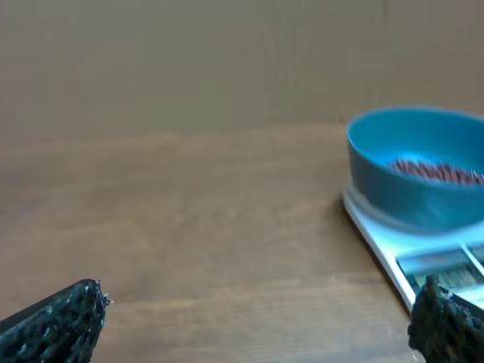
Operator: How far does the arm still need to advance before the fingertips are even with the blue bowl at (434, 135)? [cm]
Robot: 30.8
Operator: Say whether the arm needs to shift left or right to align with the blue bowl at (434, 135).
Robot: right
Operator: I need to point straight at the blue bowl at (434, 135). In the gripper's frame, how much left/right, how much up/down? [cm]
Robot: right by 20.5, down by 5.0
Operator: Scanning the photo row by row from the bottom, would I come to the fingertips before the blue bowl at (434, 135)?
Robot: yes
